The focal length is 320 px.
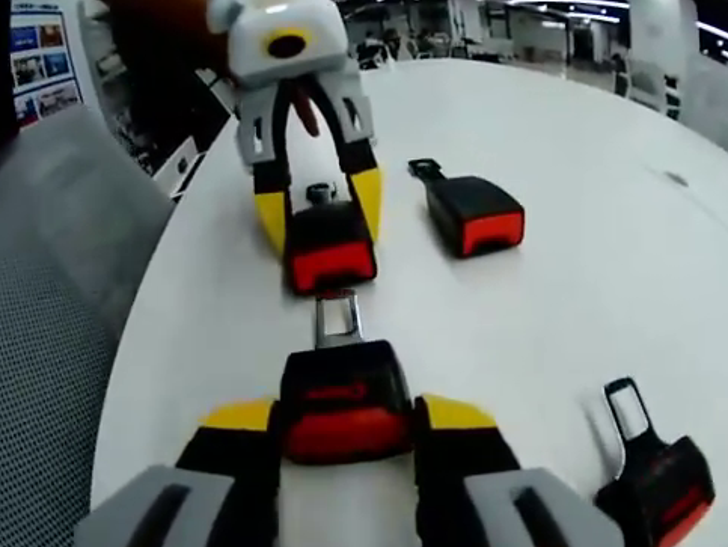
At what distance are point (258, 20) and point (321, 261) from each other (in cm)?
14.4

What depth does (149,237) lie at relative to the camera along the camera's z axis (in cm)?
27.8

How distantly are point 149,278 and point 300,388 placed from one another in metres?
0.196

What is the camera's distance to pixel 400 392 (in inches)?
4.45

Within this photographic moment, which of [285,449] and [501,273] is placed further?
[501,273]

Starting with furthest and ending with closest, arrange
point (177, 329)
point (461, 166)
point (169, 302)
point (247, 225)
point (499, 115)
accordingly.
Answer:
1. point (499, 115)
2. point (461, 166)
3. point (247, 225)
4. point (169, 302)
5. point (177, 329)

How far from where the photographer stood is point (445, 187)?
0.214 m

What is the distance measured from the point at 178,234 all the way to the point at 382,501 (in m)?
0.290

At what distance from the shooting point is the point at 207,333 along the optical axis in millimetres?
174

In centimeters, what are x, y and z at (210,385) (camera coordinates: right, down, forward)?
(-7.9, 6.0, 14.6)

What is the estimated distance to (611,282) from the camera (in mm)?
160

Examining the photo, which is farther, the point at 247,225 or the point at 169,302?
the point at 247,225

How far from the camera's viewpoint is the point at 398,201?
261mm

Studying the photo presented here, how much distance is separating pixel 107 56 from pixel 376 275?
277.0 centimetres

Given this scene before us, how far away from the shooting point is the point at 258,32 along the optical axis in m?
0.132

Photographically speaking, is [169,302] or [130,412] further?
[169,302]

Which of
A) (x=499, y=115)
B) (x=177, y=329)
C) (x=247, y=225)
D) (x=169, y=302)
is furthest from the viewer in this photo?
(x=499, y=115)

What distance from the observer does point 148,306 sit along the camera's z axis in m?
0.198

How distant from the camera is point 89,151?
212mm

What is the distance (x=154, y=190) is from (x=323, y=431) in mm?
347

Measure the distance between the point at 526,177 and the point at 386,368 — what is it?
25.0 cm

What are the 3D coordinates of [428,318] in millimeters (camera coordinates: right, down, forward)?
(34, 24, 165)

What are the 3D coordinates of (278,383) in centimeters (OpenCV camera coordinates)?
(-4.1, 5.4, 14.5)
